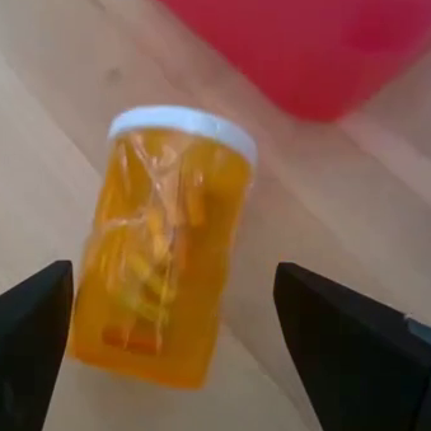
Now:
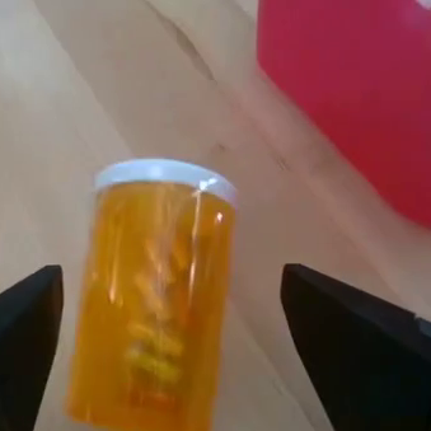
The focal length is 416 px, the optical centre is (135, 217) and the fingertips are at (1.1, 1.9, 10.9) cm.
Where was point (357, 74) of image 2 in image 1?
out of view
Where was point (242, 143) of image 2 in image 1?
[134, 65]
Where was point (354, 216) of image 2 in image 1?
[245, 121]
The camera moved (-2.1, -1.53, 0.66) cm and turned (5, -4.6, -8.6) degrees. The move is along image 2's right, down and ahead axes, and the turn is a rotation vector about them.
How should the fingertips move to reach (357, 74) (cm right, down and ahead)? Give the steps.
In image 1: out of view, so can't triangulate
Depth by eye ≈ 13.2 cm
Right of the camera = (x − centre x) × depth ÷ focal length = (357 − 135) × 13.2 ÷ 416 = 7.0 cm
Down from the camera = (y − centre y) × depth ÷ focal length = (74 − 217) × 13.2 ÷ 416 = -4.5 cm
From the fingertips = (right, down, depth) − fingertips = (7.0, -4.5, 13.2) − (1.1, 1.9, 10.9) = (5.9, -6.4, 2.3) cm
Between the fingers? no
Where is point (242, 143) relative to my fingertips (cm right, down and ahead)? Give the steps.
In image 1: (134, 65)
Lens distortion: small
Without the rotation = (134, 65) rotated by (-5, 4.6, 8.6) degrees = (187, 108)
Disparity in x = 187 − 242 = -55 px
Pixels from centre = 187 − 135 = 52 px
Depth = (focal length × move right − pixels from centre × move ahead) ÷ disparity = (416 × (-2.1) − 52 × 0.66) ÷ (-55) = (-873.6 − 34.32) ÷ (-55) = -907.92 ÷ (-55) = 16.5 cm
Right of the camera = (x − centre x) × depth ÷ focal length = (242 − 135) × 16.5 ÷ 416 = 4.2 cm
Down from the camera = (y − centre y) × depth ÷ focal length = (143 − 217) × 16.5 ÷ 416 = -2.9 cm
From the fingertips = (right, down, depth) − fingertips = (4.2, -2.9, 16.5) − (1.1, 1.9, 10.9) = (3.1, -4.8, 5.6) cm
Between the fingers? no
